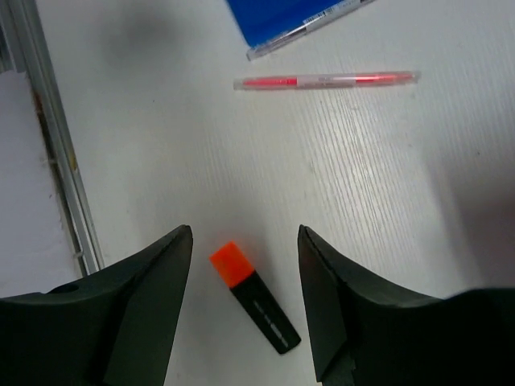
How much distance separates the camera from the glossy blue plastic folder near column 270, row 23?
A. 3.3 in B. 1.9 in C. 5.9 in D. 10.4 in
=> D. 10.4 in
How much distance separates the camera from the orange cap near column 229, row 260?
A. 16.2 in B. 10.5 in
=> B. 10.5 in
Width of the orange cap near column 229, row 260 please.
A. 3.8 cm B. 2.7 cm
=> B. 2.7 cm
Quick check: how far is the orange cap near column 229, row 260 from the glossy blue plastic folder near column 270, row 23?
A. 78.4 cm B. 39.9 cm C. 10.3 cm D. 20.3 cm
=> D. 20.3 cm
